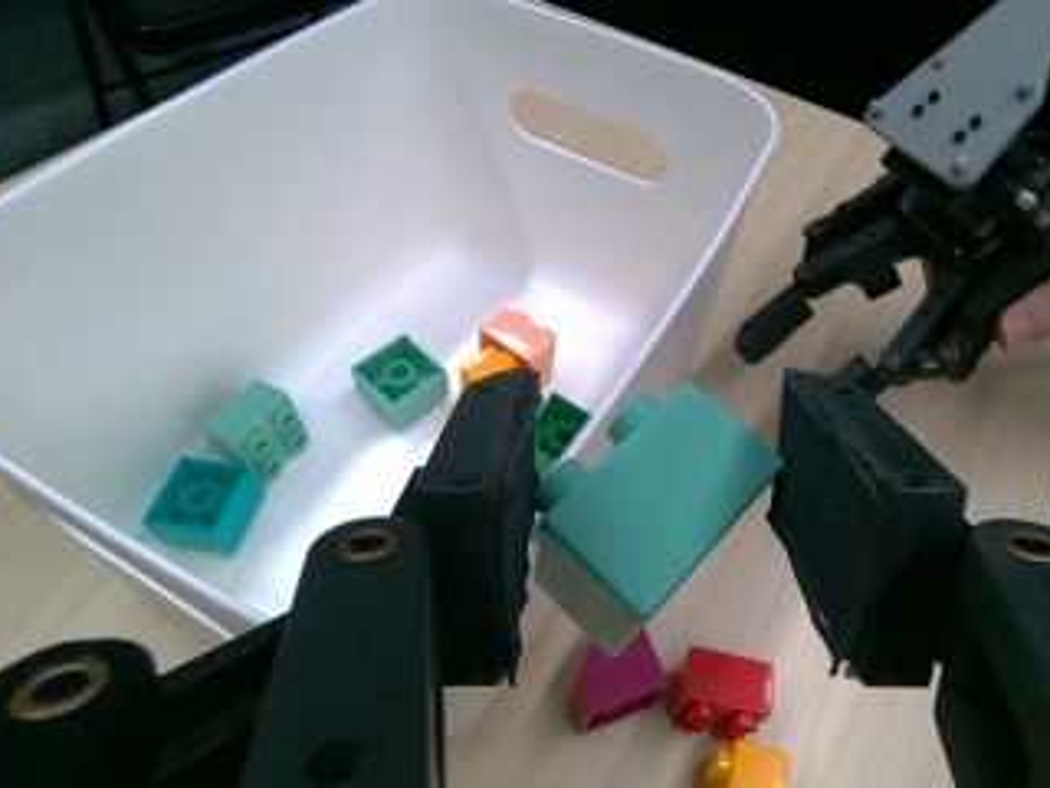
Would a 0.044 meters slot accommodate the teal brick near 260,435 widthwise? -> yes
